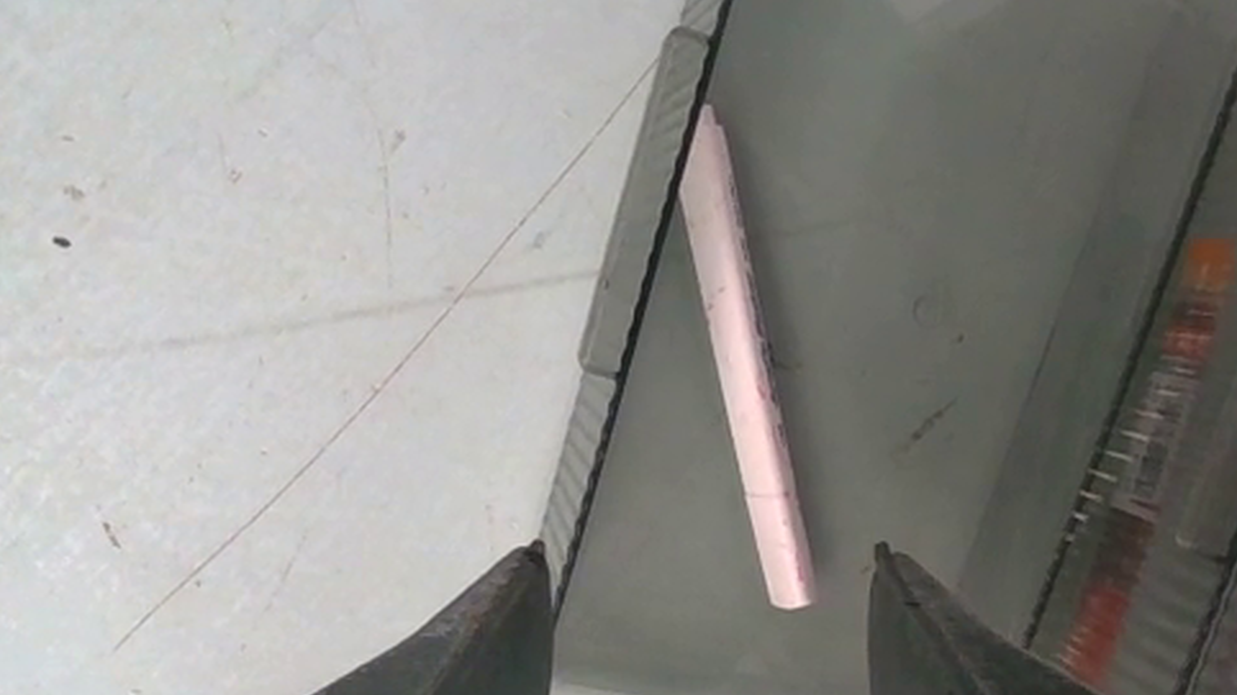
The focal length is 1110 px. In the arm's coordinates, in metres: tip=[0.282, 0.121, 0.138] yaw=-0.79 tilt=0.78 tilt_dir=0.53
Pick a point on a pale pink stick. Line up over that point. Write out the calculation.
Pale pink stick: pixel (745, 355)
Where the gripper would land: (595, 451)
Error right in the picture ~ 0.037 m
Error up in the picture ~ 0.021 m
Picture right, in the arm's axes = (cos(yaw), sin(yaw)) = (cos(-0.79), sin(-0.79)) = (0.704, -0.710)
Picture up, in the arm's axes = (-sin(yaw), cos(yaw)) = (0.710, 0.704)
Move = error right * picture right + error up * picture up = 0.037 * (0.704, -0.710) + 0.021 * (0.710, 0.704) = (0.041, -0.011) m
Goal = tip + move = (0.282, 0.121) + (0.041, -0.011) = (0.323, 0.110) m
Length of the move = sqrt(0.041**2 + (-0.011)**2) = 0.042 m
Already lined up (within 0.02 m)? 0.042 >= 0.02, so no
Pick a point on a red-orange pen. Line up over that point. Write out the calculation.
Red-orange pen: pixel (1148, 457)
Where the gripper would land: (595, 451)
Error right in the picture ~ 0.110 m
Error up in the picture ~ 0.003 m
Picture right, in the arm's axes = (cos(yaw), sin(yaw)) = (cos(-0.79), sin(-0.79)) = (0.704, -0.710)
Picture up, in the arm's axes = (-sin(yaw), cos(yaw)) = (0.710, 0.704)
Move = error right * picture right + error up * picture up = 0.110 * (0.704, -0.710) + 0.003 * (0.710, 0.704) = (0.080, -0.076) m
Goal = tip + move = (0.282, 0.121) + (0.080, -0.076) = (0.362, 0.045) m
Length of the move = sqrt(0.080**2 + (-0.076)**2) = 0.110 m
Already lined up (within 0.02 m)? 0.110 >= 0.02, so no
